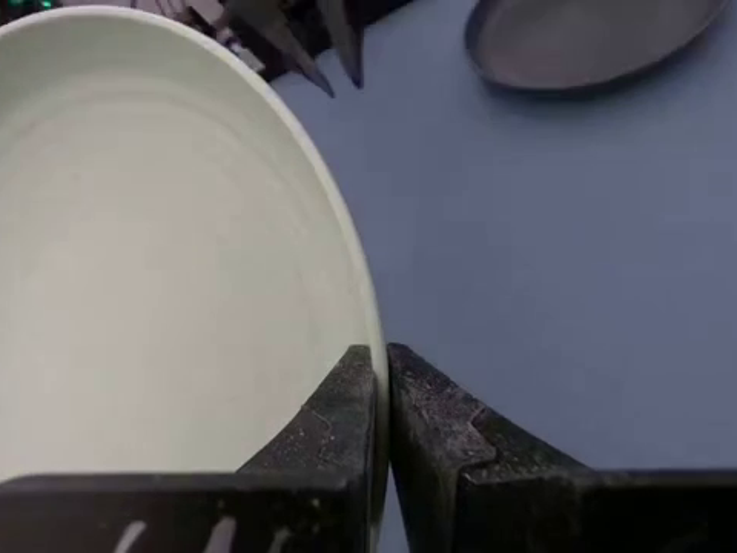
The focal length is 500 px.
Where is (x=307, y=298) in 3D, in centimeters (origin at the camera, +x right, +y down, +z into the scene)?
(-1.5, 0.6, 12.3)

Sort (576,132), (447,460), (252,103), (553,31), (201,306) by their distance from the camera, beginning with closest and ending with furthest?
(447,460)
(252,103)
(201,306)
(576,132)
(553,31)

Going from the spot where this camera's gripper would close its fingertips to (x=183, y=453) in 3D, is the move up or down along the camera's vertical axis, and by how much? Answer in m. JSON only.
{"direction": "down", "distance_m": 0.032}

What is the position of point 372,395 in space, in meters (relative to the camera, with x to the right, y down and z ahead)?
(0.001, 0.019, 0.078)

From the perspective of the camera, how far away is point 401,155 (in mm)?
429

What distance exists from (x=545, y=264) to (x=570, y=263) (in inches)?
0.57

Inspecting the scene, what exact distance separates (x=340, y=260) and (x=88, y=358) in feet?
0.329

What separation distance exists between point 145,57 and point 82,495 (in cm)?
12.7

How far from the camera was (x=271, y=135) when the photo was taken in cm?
11.9

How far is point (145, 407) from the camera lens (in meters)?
0.150

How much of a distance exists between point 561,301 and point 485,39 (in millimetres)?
256

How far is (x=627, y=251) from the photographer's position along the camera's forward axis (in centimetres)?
30.4

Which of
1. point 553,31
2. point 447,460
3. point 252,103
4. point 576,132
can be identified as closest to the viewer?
point 447,460

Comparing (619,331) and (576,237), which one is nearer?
(619,331)

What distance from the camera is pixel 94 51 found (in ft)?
0.433

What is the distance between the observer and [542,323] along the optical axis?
30.3 cm

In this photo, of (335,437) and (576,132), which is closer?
(335,437)

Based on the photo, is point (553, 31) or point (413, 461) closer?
point (413, 461)

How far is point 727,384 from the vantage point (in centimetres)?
24.9

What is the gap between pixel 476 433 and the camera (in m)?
0.065

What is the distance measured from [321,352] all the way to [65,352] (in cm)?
9.7

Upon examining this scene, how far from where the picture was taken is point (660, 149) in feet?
1.079

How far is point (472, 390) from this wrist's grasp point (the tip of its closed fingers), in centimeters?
20.6

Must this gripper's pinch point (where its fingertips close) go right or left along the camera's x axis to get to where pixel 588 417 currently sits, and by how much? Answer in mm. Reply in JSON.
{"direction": "right", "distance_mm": 112}

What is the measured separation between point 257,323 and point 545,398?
205mm

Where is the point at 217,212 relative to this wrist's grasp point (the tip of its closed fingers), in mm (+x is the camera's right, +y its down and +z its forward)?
(-46, -38, 26)

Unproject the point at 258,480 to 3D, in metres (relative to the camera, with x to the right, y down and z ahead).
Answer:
(-0.008, 0.014, 0.034)
